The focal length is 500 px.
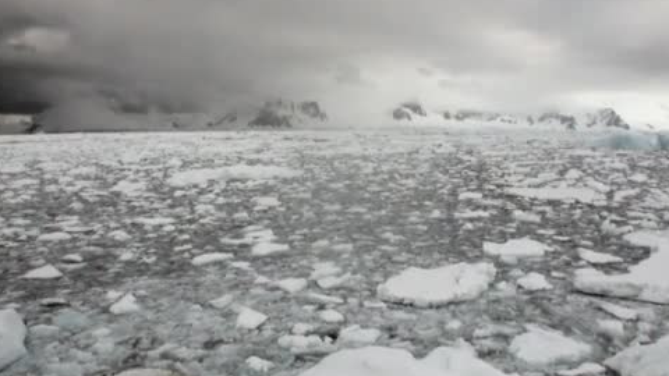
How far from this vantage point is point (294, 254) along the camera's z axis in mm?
4084

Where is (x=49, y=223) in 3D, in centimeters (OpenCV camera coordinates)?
(-305, 38, 546)

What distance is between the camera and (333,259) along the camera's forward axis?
3.90 metres

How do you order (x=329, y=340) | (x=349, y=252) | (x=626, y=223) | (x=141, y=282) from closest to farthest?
(x=329, y=340) → (x=141, y=282) → (x=349, y=252) → (x=626, y=223)

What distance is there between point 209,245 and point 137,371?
2346mm

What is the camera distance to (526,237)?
14.5 ft

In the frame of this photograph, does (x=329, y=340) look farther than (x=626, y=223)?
No

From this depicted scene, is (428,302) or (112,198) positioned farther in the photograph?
(112,198)

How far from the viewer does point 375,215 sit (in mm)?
5677

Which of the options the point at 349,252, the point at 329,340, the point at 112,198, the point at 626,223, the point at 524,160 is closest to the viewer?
the point at 329,340

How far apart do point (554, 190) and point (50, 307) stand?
636 cm

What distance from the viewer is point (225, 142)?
1023 inches

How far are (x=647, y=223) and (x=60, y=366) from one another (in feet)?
16.9

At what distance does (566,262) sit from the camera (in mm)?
3687

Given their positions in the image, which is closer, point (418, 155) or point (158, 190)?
point (158, 190)

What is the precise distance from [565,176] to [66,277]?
333 inches

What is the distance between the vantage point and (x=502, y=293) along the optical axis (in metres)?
3.07

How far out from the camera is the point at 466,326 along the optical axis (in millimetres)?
2572

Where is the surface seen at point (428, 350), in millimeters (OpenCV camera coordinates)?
(442, 762, 2322)

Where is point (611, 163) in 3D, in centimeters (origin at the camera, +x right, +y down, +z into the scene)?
(658, -58, 1181)

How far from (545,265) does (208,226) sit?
3275mm

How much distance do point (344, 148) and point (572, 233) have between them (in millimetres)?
15700

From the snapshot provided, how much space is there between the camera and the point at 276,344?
2424 mm
